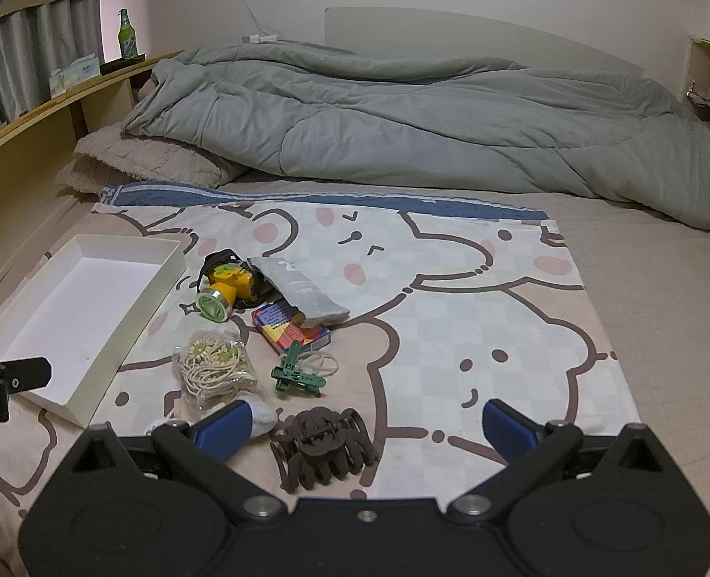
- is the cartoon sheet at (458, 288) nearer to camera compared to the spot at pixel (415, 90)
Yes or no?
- yes
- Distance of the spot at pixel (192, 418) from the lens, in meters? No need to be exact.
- 0.32 m
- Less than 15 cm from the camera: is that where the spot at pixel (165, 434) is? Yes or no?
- yes
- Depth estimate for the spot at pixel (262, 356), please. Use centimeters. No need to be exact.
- 39 cm
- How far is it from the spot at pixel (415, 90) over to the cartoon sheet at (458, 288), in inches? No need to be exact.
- 23 in
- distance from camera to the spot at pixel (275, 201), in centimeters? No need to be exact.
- 61 cm
